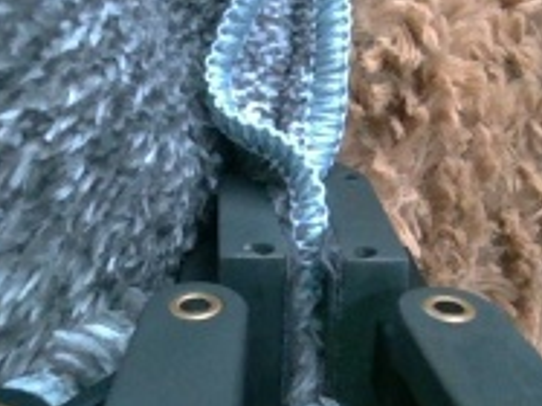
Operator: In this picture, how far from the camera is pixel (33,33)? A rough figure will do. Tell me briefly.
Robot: Looks like 78 millimeters.
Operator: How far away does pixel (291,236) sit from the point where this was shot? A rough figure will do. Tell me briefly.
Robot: That's 95 millimeters.
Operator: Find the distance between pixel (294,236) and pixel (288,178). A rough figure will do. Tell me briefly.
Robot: Roughly 10 millimeters in a straight line.
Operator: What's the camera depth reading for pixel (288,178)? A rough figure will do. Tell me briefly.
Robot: That's 100 millimeters.
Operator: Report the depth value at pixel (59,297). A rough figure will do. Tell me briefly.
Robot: Depth: 86 millimeters.
